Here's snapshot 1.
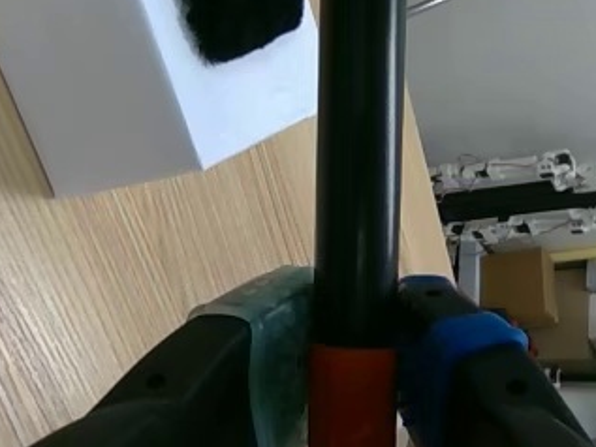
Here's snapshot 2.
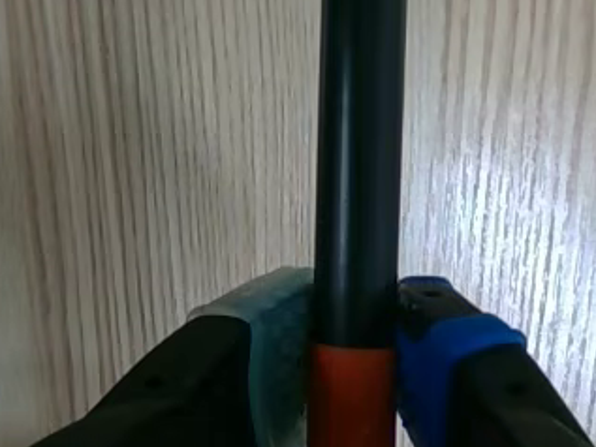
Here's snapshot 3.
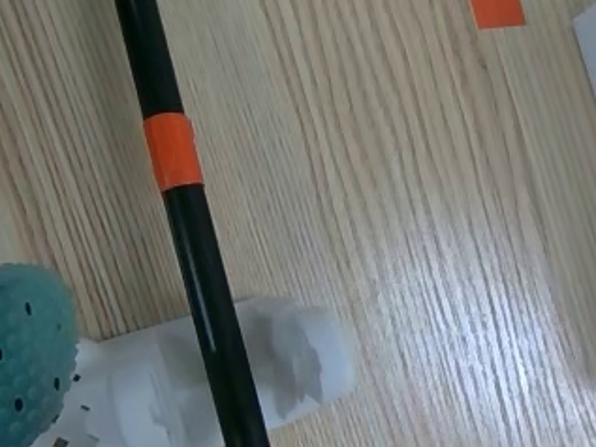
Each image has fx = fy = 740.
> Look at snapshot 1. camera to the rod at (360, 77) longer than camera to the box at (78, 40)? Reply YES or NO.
NO
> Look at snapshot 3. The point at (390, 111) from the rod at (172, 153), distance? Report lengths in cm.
About 8.1 cm apart.
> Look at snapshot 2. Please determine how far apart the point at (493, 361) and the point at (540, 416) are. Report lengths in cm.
Around 1.3 cm, point to point.
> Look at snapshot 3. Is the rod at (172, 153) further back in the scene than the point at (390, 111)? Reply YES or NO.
NO
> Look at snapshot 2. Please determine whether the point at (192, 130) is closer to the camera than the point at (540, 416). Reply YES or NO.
NO
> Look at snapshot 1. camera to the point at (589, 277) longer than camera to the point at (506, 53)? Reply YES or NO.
YES
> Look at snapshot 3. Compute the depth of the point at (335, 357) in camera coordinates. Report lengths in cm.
Estimated at 18.2 cm.
